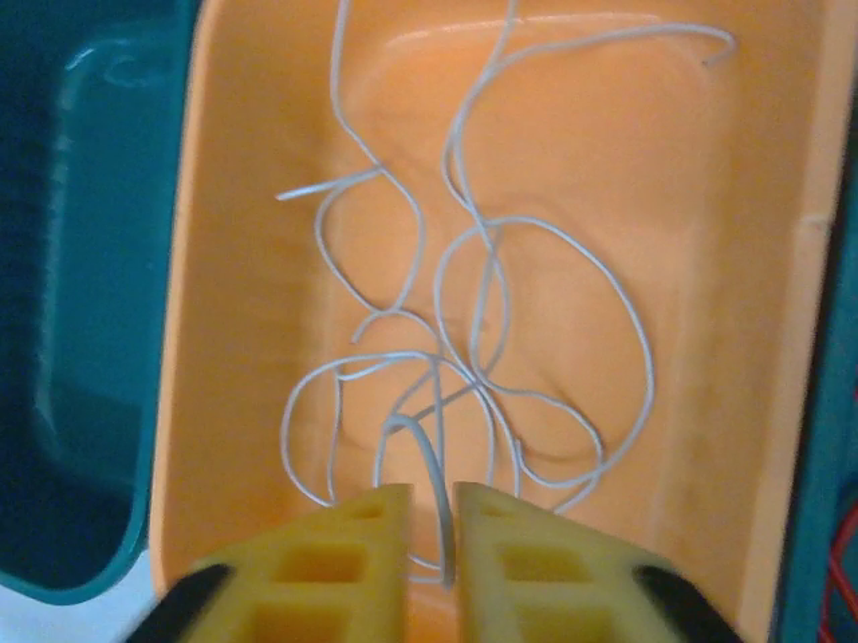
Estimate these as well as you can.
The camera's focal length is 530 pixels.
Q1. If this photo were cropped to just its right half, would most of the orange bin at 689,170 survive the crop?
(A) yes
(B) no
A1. A

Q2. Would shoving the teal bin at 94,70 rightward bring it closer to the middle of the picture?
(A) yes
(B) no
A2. A

